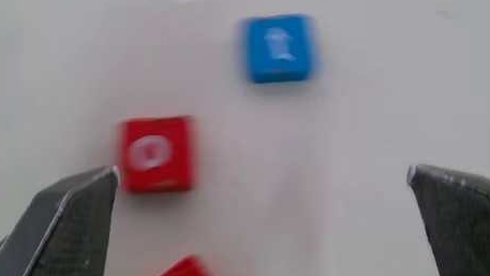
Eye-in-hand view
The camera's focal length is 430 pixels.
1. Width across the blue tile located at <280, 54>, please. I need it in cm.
~3.0cm.
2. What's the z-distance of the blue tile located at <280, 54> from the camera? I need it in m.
~0.195m.
